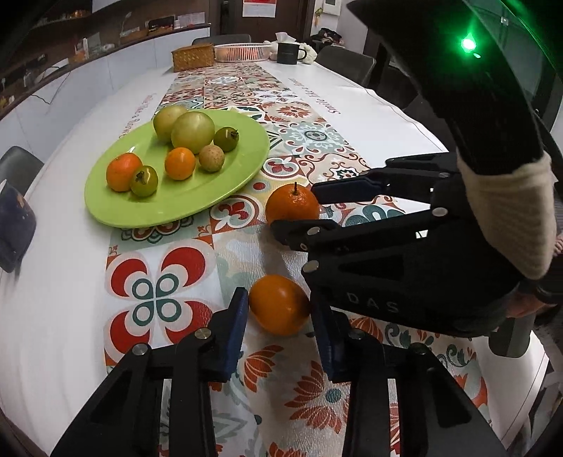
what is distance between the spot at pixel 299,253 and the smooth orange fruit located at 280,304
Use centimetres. 6.1 cm
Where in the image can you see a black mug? 289,53
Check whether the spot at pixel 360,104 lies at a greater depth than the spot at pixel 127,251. Yes
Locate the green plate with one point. 183,207
